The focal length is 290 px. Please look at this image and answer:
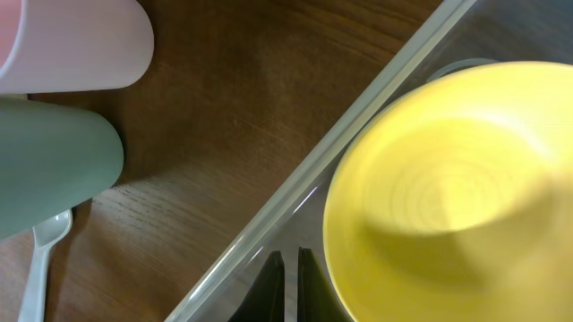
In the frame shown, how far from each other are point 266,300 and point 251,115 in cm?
12.5

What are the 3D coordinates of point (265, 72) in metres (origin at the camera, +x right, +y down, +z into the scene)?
(-0.011, -0.051, 0.168)

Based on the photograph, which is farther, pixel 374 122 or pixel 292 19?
pixel 292 19

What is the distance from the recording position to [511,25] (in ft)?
0.45

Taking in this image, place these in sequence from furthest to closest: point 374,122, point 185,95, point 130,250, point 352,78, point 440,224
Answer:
point 130,250, point 185,95, point 352,78, point 440,224, point 374,122

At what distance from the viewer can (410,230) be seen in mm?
138

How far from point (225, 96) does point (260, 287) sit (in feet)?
0.43

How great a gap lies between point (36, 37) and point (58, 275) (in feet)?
0.67

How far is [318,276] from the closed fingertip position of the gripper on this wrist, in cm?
2.3

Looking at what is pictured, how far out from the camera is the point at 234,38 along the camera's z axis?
0.553ft

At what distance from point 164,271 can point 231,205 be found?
0.247 ft

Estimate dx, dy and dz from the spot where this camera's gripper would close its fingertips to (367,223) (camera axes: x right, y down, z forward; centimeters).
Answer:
(4.0, -0.5, 4.2)

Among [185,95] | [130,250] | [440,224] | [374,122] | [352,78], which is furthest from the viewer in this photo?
[130,250]

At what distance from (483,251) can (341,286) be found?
6.8cm

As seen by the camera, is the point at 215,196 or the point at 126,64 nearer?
the point at 126,64

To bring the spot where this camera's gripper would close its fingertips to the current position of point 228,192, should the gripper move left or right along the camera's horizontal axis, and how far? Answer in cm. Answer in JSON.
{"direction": "left", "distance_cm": 3.5}

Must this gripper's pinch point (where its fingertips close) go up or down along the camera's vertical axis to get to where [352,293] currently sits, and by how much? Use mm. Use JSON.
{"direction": "down", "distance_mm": 22}

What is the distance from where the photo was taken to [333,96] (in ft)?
0.53

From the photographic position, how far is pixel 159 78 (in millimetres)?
183

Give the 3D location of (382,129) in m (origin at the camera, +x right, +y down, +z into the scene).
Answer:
(0.040, -0.012, 0.118)

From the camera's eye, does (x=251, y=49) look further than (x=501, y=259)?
Yes

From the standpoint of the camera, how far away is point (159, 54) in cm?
18.1

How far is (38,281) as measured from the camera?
23.1 centimetres

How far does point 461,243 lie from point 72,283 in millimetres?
274

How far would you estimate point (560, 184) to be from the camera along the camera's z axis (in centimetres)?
11.8

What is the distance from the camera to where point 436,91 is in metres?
0.11

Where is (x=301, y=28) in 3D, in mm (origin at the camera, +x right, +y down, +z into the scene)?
(10, -73, 159)
